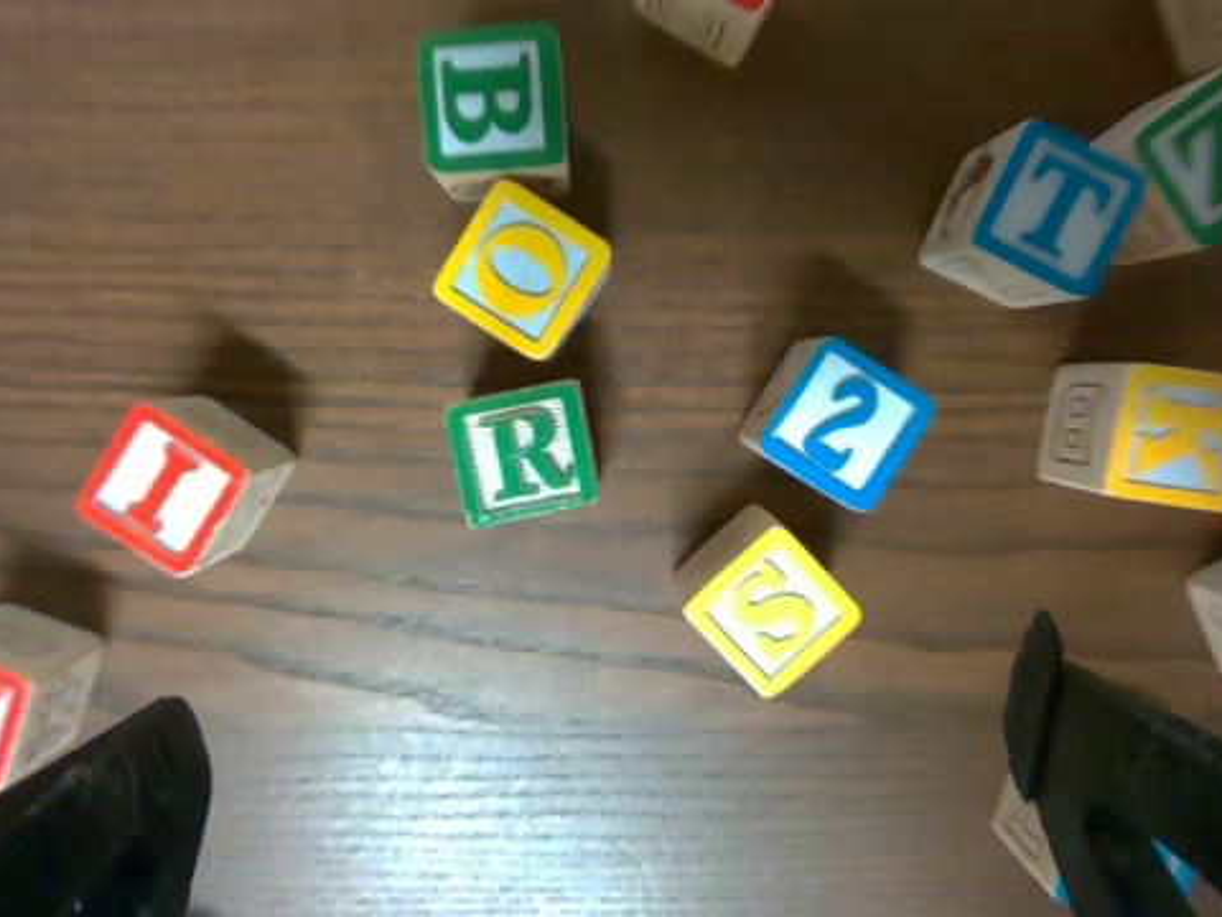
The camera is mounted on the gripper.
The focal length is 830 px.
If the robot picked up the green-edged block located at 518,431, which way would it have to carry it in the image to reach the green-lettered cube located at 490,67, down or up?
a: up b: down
a
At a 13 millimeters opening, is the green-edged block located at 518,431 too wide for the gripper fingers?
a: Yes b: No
a
